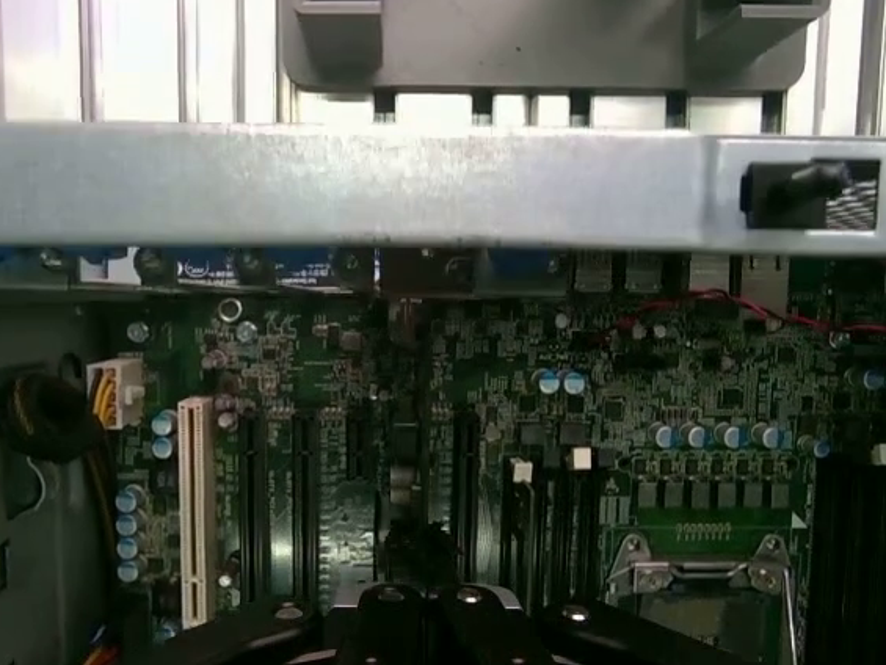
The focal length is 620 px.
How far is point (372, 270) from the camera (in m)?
0.127
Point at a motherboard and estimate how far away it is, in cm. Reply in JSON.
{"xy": [618, 443], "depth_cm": 24.1}
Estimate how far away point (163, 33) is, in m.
0.249
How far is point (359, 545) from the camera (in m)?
0.243
